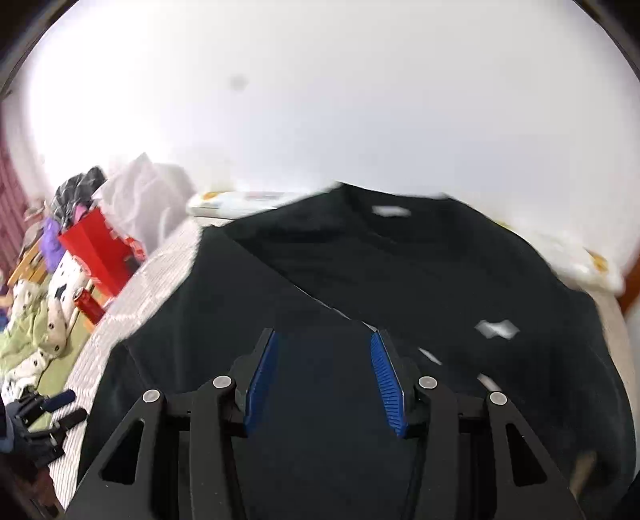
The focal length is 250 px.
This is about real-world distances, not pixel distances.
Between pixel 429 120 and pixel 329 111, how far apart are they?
0.128 m

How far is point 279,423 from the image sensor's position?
0.183 m

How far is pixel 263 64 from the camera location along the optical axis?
0.243 metres

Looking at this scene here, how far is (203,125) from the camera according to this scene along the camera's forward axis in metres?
0.336

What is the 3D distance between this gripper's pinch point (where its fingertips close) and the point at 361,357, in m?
0.110

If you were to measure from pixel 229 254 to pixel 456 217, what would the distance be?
0.975 ft

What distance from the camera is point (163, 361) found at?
21.6 cm

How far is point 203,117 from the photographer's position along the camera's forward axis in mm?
325

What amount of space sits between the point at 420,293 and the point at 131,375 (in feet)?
1.171

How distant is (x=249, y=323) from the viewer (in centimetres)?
25.6

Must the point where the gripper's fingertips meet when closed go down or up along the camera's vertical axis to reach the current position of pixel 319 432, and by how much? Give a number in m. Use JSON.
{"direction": "down", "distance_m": 0.099}

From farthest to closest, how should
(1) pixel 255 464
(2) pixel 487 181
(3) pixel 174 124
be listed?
(3) pixel 174 124 → (2) pixel 487 181 → (1) pixel 255 464

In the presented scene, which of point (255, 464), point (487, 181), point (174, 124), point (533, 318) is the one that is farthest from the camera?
point (174, 124)

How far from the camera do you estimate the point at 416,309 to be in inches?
9.96

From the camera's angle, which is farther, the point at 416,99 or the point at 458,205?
the point at 458,205

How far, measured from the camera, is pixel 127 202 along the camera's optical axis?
0.385 metres

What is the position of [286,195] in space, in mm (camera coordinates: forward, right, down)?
(378, -59, -120)

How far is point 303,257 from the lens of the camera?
12.32 inches

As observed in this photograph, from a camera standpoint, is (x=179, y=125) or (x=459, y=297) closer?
(x=459, y=297)

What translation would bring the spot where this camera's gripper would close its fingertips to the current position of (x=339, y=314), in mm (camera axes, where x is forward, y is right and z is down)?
(129, 15, 9)

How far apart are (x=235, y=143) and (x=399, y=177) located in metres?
0.263

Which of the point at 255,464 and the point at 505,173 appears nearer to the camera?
the point at 255,464

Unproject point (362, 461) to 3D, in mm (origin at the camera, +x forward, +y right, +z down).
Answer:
(154, 31, 153)

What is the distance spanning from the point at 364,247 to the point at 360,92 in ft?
0.661

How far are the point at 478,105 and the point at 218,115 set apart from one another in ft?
1.246

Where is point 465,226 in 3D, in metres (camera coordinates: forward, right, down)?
(0.271, 0.177, -0.056)

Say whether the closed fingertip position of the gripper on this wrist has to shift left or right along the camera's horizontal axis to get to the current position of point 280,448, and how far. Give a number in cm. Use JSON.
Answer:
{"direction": "left", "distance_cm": 3.8}
